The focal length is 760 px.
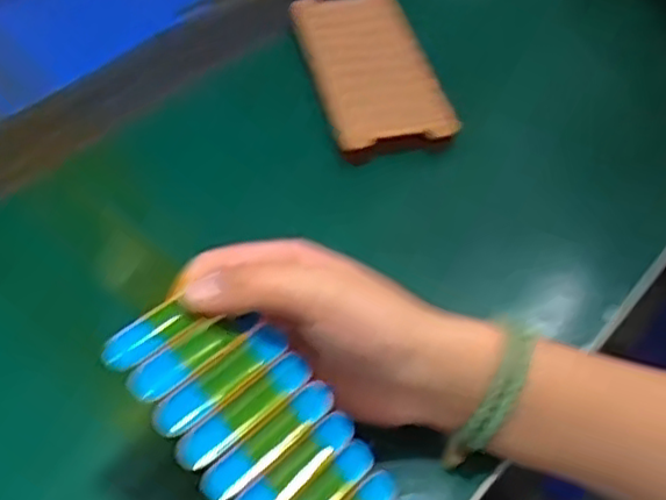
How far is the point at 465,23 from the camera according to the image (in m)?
0.82

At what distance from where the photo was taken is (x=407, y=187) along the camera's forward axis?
2.639 feet

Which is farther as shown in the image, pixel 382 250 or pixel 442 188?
pixel 382 250

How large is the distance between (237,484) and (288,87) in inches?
14.39

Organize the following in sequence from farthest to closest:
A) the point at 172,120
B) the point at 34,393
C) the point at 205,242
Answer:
the point at 205,242 → the point at 172,120 → the point at 34,393

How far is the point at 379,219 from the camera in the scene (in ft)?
2.83

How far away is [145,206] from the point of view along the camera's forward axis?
29.41 inches

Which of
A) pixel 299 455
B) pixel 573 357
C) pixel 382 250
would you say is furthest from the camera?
pixel 382 250

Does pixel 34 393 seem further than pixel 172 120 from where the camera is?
No

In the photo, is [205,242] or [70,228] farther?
[205,242]

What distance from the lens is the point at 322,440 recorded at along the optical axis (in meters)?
0.31

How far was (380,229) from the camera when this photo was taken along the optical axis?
0.88 meters

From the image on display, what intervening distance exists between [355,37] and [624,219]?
0.35 meters

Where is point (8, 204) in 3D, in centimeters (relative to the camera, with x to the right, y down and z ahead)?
(-19.1, -2.7, 44.0)

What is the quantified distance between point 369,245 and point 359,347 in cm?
59.1

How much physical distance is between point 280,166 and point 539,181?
0.811 ft

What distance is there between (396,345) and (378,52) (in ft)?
1.02

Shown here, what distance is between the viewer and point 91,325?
0.46 meters

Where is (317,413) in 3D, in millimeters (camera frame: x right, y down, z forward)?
(-6, 69, 318)

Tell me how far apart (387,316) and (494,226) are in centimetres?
54.0

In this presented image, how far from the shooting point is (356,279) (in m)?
0.32

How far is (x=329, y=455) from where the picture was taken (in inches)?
12.38

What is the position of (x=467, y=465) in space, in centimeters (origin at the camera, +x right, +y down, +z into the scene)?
(6.3, 10.1, 35.7)
